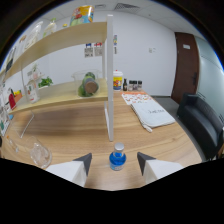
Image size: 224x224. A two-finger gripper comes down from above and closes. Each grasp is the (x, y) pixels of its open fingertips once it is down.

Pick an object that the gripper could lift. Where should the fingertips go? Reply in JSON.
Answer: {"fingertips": [[109, 150], [128, 155]]}

